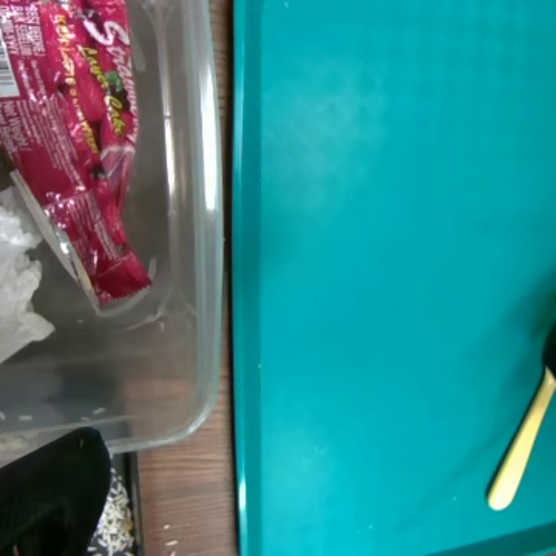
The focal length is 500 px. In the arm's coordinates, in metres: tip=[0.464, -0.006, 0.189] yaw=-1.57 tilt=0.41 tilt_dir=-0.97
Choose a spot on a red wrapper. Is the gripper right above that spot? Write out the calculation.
Red wrapper: at (40, 53)
Spot straight below the gripper: (227, 264)
Error right in the image ≈ -0.075 m
Error up in the image ≈ 0.097 m
Image right, in the arm's axes = (cos(yaw), sin(yaw)) = (cos(-1.57), sin(-1.57)) = (0.001, -1.000)
Image up, in the arm's axes = (-sin(yaw), cos(yaw)) = (1.000, 0.001)
Move = error right × image right + error up × image up = -0.075 × (0.001, -1.000) + 0.097 × (1.000, 0.001) = (0.097, 0.075) m
New position = tip + move = (0.464, -0.006) + (0.097, 0.075) = (0.561, 0.069) m
Distance to move = √(0.097² + 0.075²) = 0.123 m
Lined up (within 0.02 m)? 0.123 ≥ 0.02, so no
